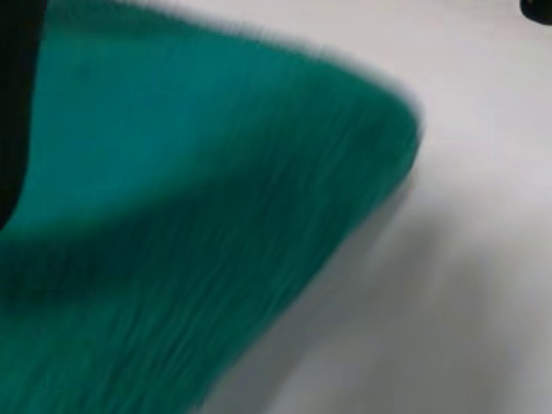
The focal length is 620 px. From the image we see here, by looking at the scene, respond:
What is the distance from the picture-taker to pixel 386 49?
0.428m

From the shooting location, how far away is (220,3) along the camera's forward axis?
44.5cm

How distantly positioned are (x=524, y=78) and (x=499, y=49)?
0.052 m

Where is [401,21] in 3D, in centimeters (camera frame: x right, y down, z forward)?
(10.1, -14.9, 47.8)

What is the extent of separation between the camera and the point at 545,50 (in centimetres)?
47.9

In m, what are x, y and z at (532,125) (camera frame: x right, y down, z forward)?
(0.160, -0.051, 0.374)

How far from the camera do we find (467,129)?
0.356 metres

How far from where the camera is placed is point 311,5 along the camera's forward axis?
477mm

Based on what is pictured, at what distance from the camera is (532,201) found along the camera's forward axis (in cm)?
31.1

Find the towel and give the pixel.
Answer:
[62,321]

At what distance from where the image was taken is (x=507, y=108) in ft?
1.264

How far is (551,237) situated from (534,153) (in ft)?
0.240

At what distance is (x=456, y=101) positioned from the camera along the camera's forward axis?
1.248 ft
